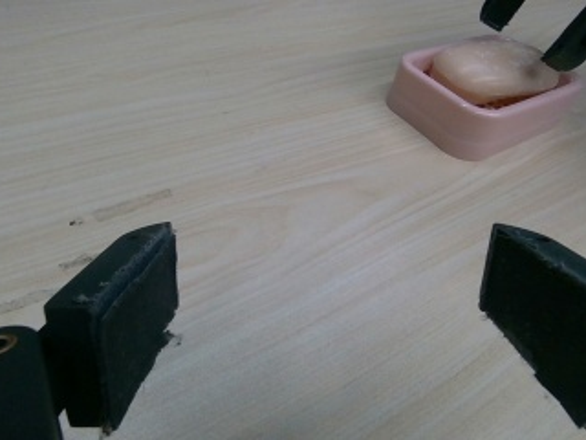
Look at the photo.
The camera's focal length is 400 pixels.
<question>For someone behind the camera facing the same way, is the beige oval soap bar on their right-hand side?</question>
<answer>yes</answer>
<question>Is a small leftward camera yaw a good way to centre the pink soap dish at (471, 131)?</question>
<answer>no</answer>
